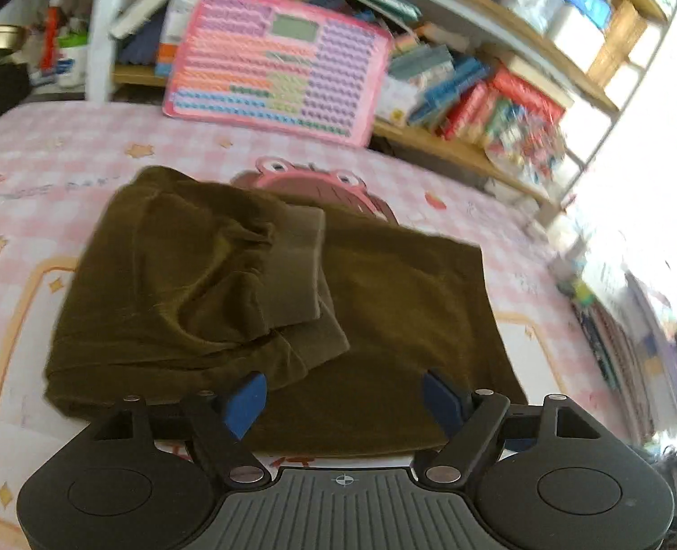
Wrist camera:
the surface at [318, 388]/the olive-brown garment at [390, 309] farther from lens	the olive-brown garment at [390, 309]
distance from the shelves at [451, 154] to the olive-brown garment at [390, 309]	16.7 inches
the shelves at [451, 154] camera depth	22.2 inches
camera depth of the surface at [601, 370]	13.7 inches
the surface at [420, 445] ↔ the surface at [601, 370] distance	13.8 inches
the surface at [381, 435] distance from the surface at [318, 388]	2.0 inches
estimated depth of the surface at [420, 445]	7.7 inches
the surface at [297, 81] distance from lens	16.9 inches
